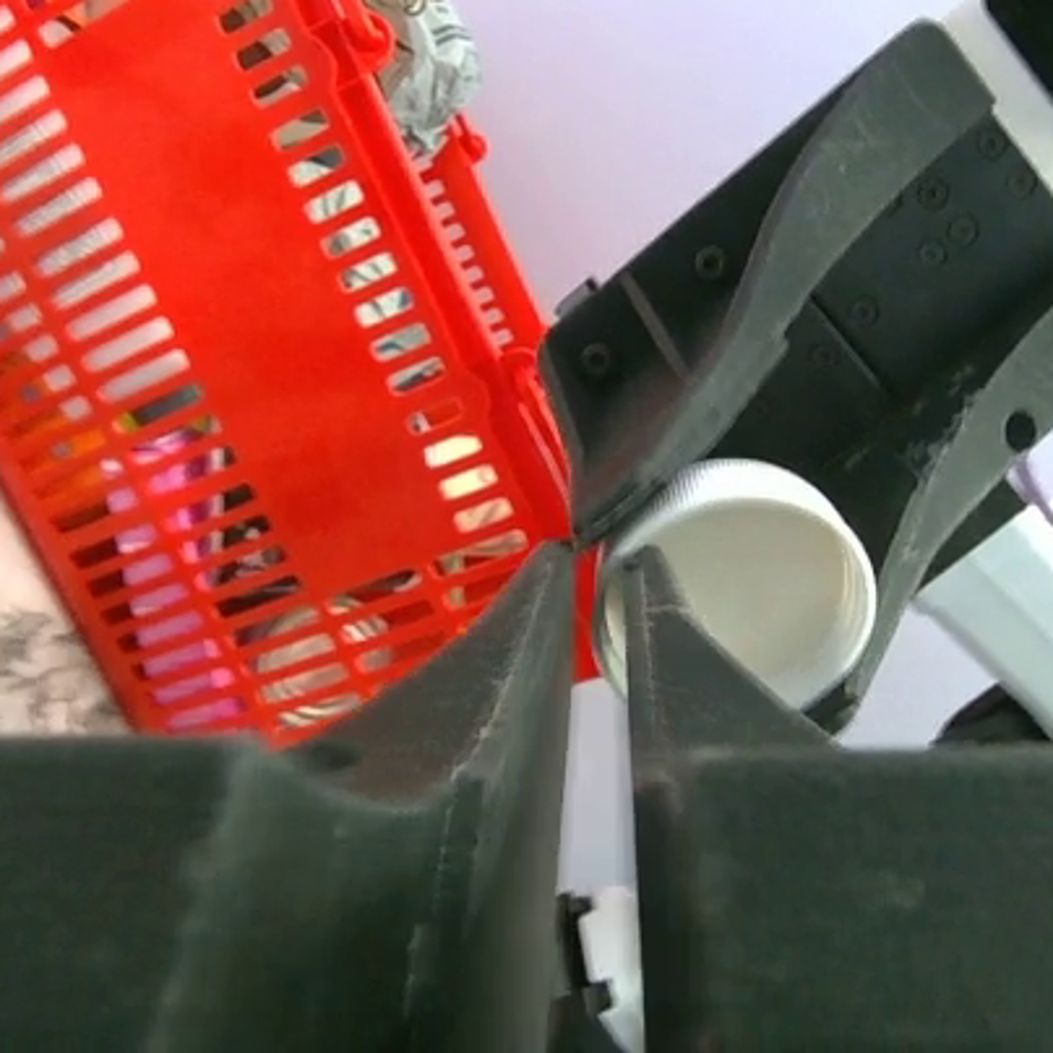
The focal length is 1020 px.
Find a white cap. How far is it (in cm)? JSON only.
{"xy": [775, 577], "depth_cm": 15.4}
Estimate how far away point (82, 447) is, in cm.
44.2
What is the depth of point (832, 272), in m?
0.210
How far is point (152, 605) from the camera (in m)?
0.452
